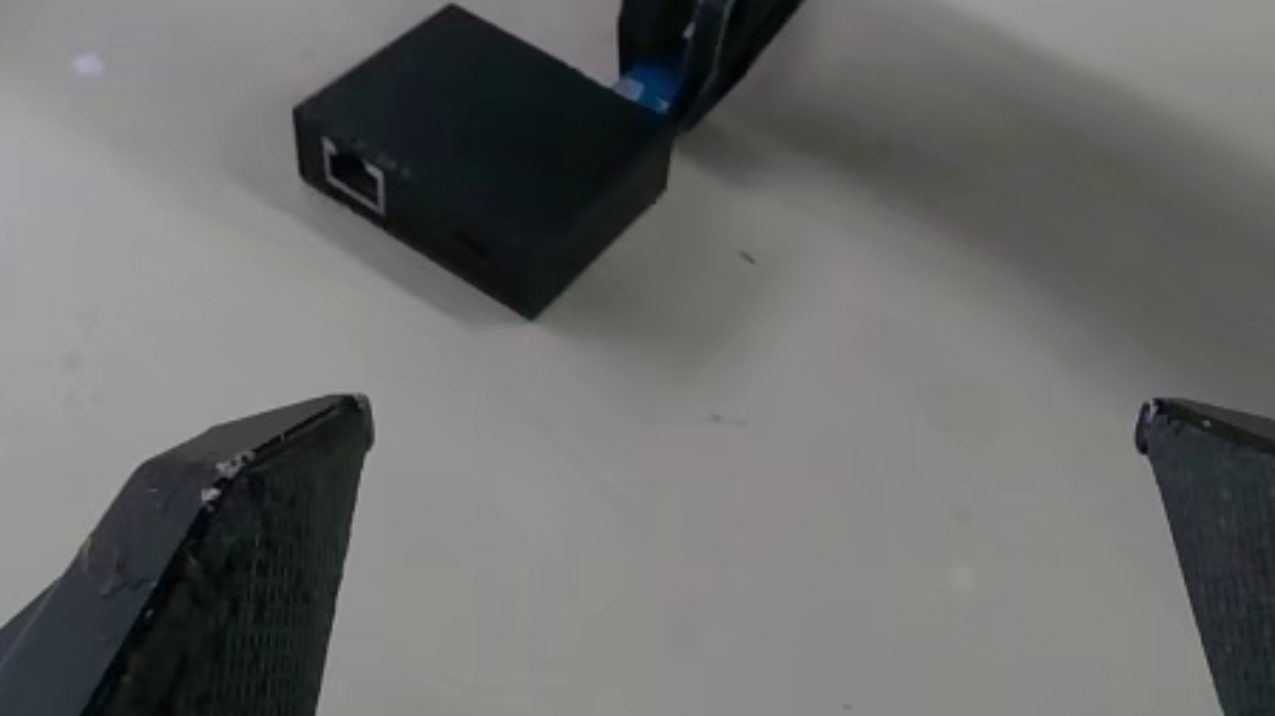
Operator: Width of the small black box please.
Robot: 0.057 m
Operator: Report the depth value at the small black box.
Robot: 0.197 m
